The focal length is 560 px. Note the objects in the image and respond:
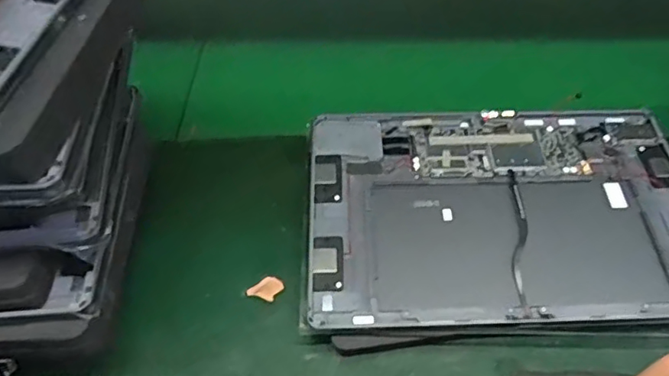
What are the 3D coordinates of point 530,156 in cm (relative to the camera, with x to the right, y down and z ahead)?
(14.0, -2.3, 38.9)

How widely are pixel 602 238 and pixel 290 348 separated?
0.210 meters

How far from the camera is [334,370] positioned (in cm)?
31.9

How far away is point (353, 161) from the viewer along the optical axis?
39.1 cm

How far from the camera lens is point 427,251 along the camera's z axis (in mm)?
350

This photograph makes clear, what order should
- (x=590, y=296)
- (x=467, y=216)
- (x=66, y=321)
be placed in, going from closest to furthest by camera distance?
(x=66, y=321), (x=590, y=296), (x=467, y=216)

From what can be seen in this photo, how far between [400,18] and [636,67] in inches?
14.20

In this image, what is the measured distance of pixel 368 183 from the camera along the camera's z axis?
379 mm

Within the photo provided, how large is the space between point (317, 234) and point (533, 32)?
53.5cm

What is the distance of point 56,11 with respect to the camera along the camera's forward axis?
263 mm

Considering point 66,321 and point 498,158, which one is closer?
point 66,321

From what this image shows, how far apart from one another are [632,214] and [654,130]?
79 mm

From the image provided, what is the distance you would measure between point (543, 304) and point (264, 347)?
16.7cm

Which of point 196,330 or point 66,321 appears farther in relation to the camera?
point 196,330

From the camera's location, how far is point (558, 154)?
39.0cm

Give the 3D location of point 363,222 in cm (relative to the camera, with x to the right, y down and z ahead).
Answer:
(1.9, 2.2, 35.9)

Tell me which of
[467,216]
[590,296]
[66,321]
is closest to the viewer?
[66,321]

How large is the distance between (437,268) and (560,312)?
7.5 cm

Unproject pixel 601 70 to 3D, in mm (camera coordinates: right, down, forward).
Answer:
(235, -104, 478)

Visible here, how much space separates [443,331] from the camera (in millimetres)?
315

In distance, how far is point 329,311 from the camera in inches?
12.77

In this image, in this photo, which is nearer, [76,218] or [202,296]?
[76,218]

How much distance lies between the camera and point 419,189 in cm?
37.6
